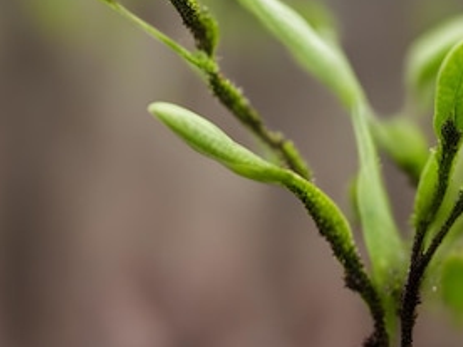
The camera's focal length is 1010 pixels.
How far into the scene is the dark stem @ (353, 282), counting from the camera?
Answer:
About 11.9 centimeters.
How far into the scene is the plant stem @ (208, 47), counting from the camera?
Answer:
About 12.2 centimeters.
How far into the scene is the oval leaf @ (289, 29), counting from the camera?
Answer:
About 13.5 centimeters.
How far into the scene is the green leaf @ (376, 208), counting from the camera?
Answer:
About 13.0 centimeters.
